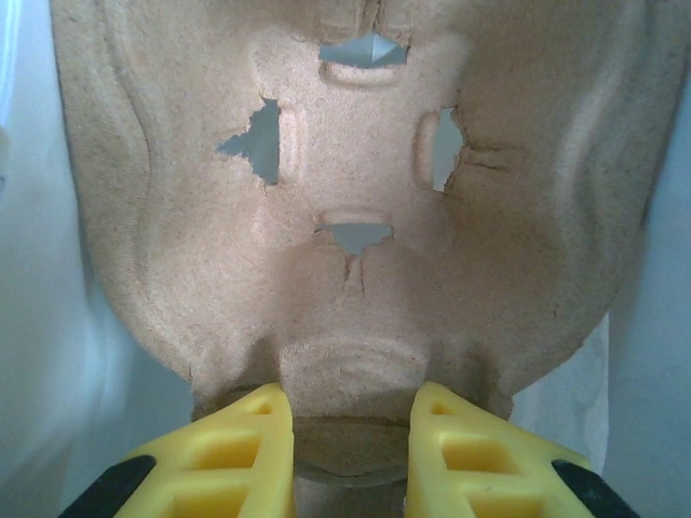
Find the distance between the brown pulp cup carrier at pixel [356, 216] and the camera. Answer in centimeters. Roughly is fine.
10

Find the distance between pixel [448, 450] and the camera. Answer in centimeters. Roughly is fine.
7

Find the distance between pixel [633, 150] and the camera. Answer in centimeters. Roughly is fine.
7

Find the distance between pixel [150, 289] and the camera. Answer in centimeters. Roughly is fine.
9

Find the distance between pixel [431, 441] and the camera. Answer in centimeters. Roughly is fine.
7

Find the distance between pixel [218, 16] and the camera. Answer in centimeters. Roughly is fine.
8

